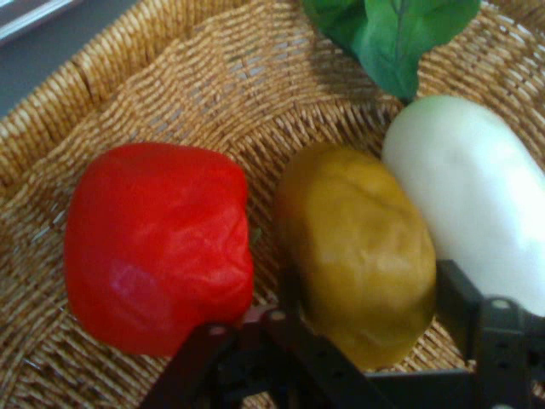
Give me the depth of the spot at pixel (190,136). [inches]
9.2 in
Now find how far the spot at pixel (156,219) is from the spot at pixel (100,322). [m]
0.037 m
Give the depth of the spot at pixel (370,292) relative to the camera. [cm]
15.9 cm
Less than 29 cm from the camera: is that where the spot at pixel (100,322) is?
Yes
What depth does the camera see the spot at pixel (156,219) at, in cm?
15.1 cm
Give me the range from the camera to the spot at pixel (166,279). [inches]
5.9 in
